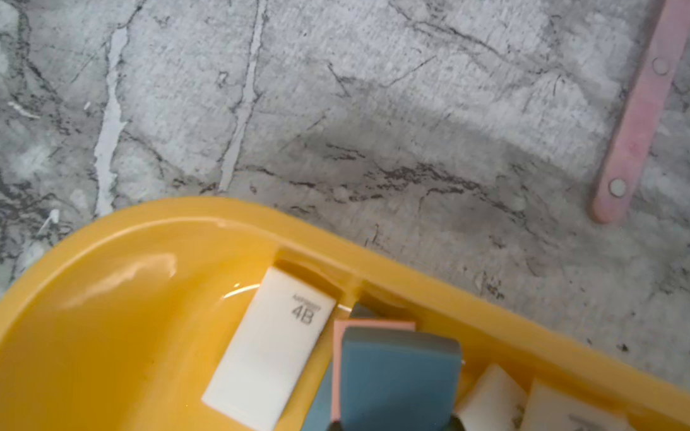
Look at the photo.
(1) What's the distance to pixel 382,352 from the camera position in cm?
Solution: Approximately 8.4 cm
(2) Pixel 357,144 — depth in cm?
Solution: Approximately 16.3 cm
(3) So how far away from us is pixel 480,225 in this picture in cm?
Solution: Approximately 15.2 cm
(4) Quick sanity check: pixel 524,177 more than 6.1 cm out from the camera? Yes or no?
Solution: Yes
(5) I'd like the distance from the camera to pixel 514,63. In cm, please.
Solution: Approximately 16.0 cm
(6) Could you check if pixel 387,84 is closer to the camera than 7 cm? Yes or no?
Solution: No
